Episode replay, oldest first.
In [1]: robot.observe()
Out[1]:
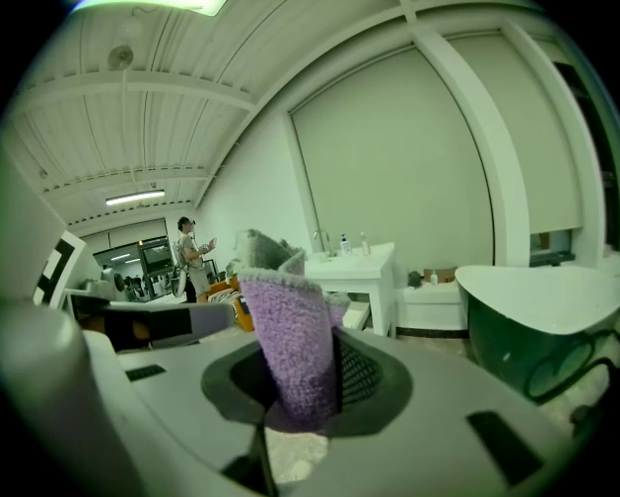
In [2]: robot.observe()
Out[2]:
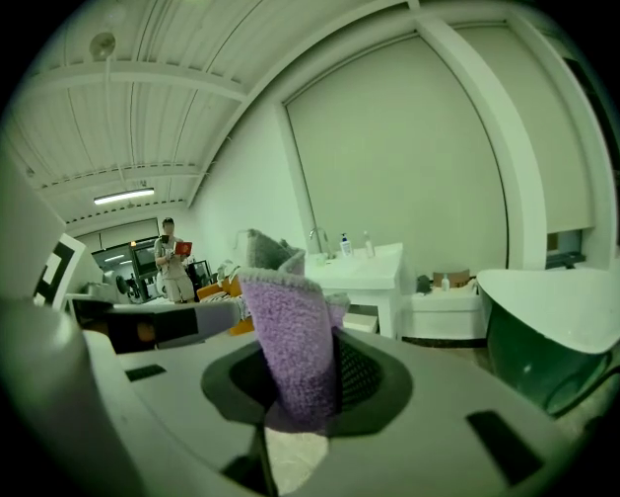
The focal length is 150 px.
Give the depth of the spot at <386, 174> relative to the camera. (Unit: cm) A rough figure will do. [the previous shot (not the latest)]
about 107 centimetres
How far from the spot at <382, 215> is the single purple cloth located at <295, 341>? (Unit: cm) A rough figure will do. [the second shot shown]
about 117 centimetres
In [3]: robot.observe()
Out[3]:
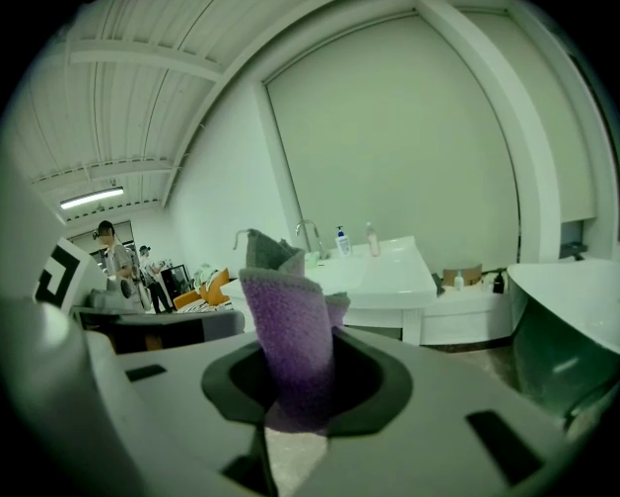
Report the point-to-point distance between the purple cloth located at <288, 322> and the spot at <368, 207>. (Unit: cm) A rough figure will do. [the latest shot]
about 98 centimetres
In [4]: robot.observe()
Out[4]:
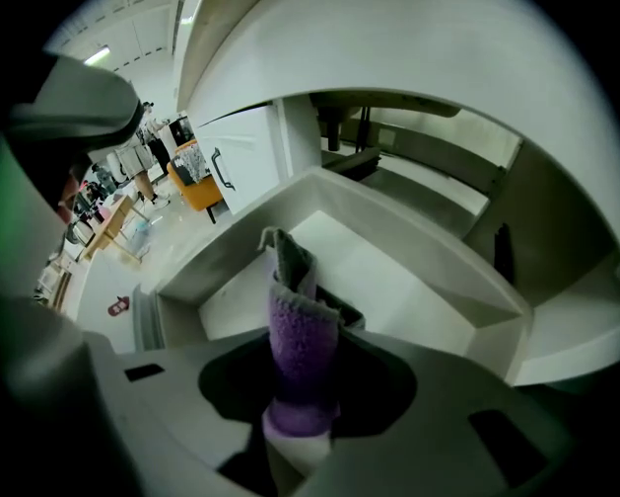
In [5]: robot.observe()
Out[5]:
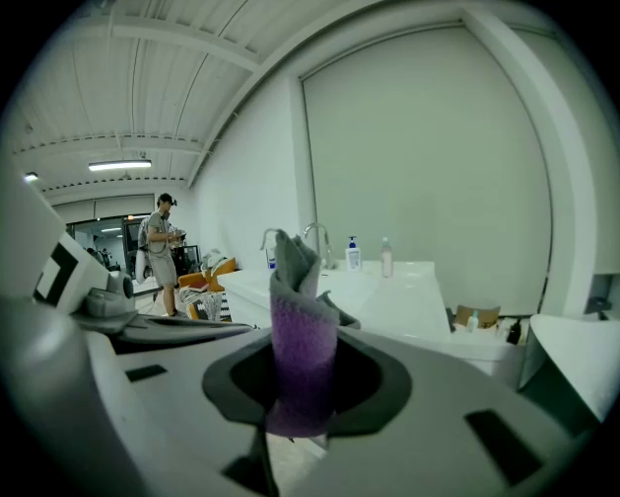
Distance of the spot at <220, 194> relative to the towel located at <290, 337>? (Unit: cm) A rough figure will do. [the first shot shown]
about 331 centimetres
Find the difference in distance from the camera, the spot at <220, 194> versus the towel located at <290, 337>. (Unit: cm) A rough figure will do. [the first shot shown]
about 255 centimetres
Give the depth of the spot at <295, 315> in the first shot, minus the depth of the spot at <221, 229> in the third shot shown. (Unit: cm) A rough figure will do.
-148 centimetres
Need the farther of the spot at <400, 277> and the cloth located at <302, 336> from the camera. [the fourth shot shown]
the spot at <400, 277>
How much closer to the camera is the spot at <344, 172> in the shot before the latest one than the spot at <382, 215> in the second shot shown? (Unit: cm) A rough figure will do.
84 centimetres
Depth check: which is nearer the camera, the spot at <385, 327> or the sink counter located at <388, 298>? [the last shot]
the spot at <385, 327>
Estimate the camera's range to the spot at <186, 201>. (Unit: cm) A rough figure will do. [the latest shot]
about 320 centimetres
